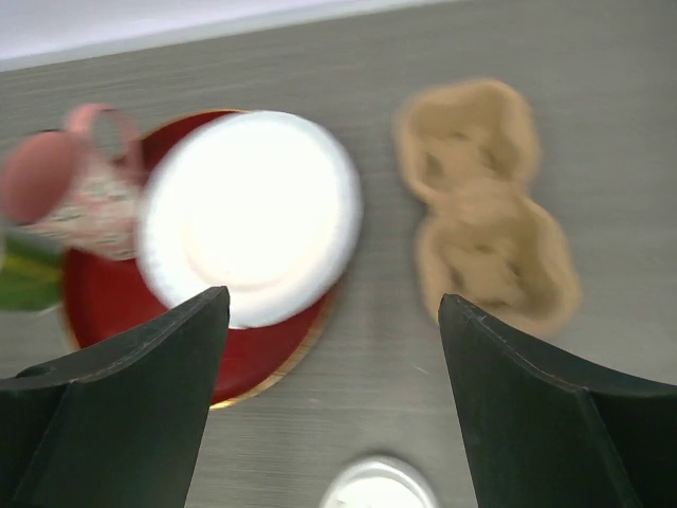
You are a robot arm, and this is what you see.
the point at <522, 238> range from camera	32.7 centimetres.
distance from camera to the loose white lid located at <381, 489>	29.9 centimetres.
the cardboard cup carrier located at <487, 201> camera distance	31.7 centimetres.
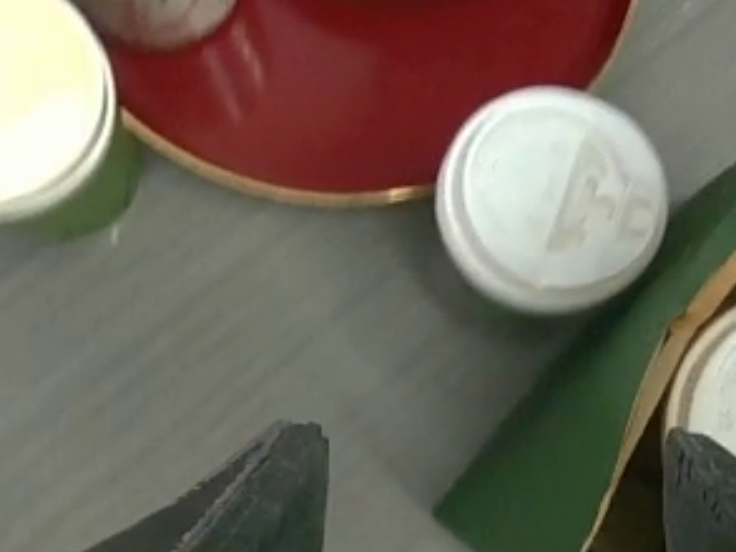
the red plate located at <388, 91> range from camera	50.3 centimetres.
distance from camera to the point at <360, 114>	50.1 centimetres.
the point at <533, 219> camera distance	37.1 centimetres.
